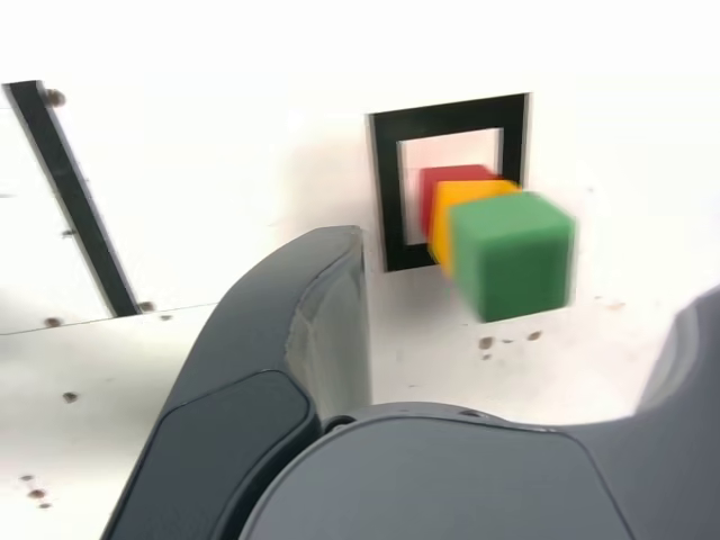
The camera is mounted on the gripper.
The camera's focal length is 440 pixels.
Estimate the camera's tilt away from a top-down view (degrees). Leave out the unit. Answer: 28
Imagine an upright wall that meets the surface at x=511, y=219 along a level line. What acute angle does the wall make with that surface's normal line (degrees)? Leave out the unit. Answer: 85
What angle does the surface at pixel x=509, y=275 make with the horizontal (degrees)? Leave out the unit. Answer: 1
